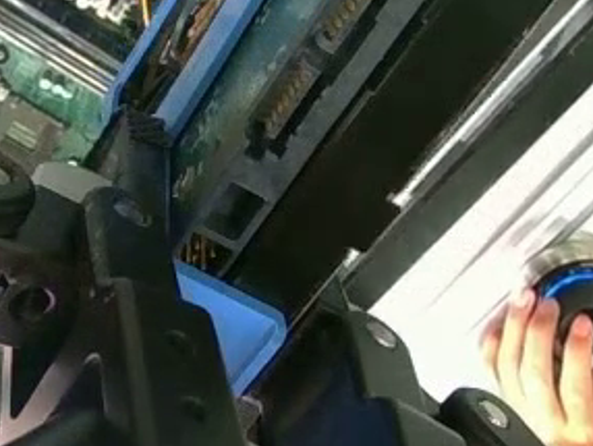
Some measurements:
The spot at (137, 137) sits 14.4 cm from the camera.
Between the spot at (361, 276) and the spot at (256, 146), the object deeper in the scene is the spot at (361, 276).
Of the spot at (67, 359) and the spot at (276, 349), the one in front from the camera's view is the spot at (67, 359).
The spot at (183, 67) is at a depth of 16.0 cm.
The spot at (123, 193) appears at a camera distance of 11.6 cm.
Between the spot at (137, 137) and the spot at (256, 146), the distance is 3.0 cm.
